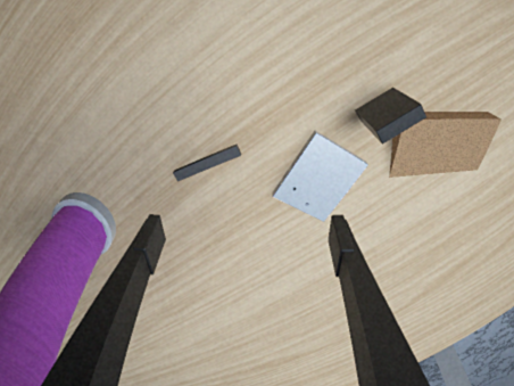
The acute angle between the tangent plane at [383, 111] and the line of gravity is 0 deg.
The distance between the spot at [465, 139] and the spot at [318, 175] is 0.181m.
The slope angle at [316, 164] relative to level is 0 deg.
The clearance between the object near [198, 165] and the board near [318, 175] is 0.054m.
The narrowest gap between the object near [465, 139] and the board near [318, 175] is 0.031m.
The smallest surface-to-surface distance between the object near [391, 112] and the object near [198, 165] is 0.129m.
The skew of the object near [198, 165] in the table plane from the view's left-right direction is 23 deg.
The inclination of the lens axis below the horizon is 60 deg.
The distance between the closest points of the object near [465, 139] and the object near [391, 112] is 0.012m.
